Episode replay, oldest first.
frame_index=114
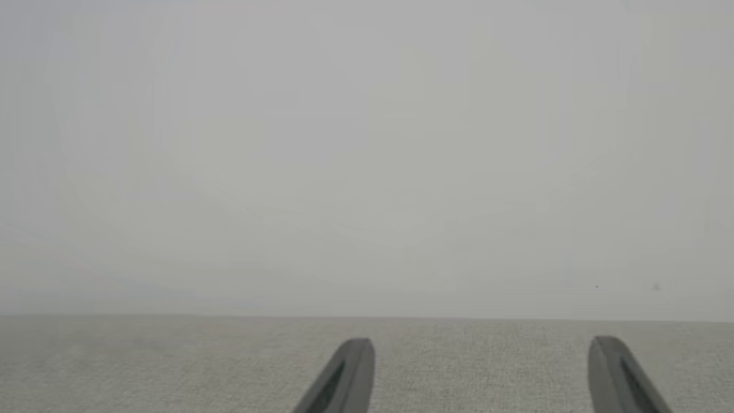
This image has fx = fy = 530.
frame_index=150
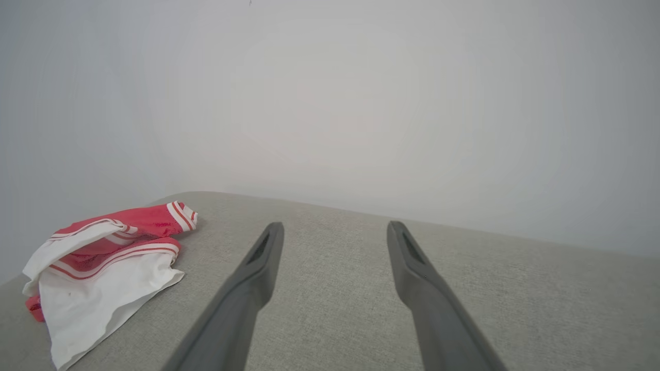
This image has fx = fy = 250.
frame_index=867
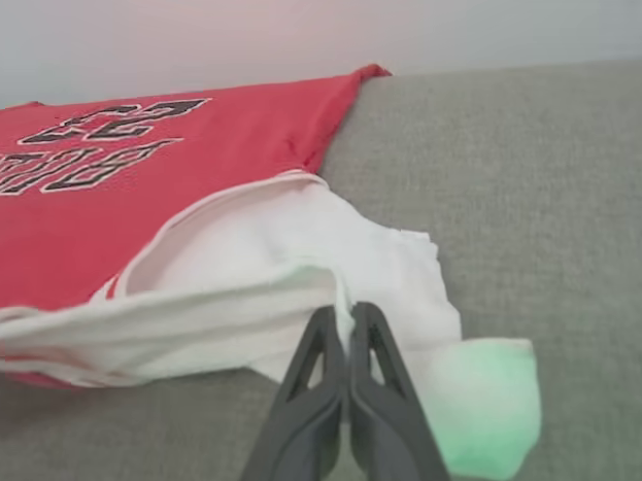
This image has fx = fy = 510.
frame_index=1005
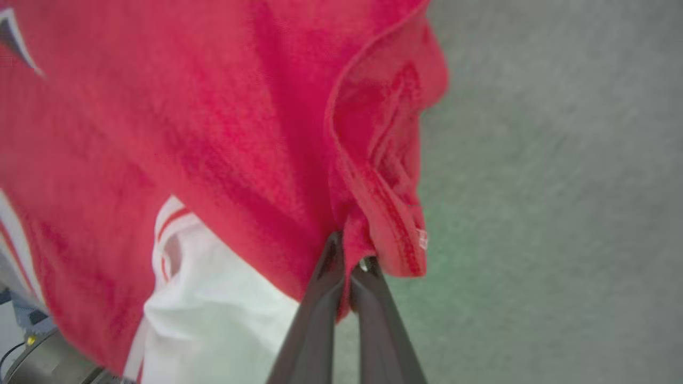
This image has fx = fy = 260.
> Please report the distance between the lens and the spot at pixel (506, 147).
0.116 m.
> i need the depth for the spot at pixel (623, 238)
0.122 m.
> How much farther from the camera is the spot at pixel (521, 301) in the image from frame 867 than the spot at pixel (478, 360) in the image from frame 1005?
0.052 m.
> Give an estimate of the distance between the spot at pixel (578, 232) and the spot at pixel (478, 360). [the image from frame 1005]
0.085 m.
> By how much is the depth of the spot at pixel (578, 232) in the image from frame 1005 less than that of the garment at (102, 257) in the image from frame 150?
0.190 m.
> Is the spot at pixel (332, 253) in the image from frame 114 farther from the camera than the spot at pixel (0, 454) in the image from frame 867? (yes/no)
Yes.
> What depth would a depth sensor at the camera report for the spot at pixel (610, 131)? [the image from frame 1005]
0.112 m.
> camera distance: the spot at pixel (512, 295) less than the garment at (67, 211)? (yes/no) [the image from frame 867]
Yes.
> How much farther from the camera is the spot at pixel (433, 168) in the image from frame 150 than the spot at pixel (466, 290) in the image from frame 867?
0.281 m.
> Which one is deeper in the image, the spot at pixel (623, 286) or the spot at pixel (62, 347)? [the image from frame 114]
The spot at pixel (623, 286).
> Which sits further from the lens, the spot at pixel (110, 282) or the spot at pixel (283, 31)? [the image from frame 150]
The spot at pixel (283, 31).
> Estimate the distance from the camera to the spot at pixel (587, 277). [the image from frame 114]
0.565 m.
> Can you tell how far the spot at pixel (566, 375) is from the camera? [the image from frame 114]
0.333 m.
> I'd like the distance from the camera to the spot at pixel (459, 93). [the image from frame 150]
0.411 m.
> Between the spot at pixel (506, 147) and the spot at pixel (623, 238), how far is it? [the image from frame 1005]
0.076 m.
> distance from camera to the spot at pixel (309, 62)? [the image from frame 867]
0.479 m.
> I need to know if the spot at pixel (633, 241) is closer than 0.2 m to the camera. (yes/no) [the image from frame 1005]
Yes.
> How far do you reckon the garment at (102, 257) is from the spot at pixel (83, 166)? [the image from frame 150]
0.697 m.
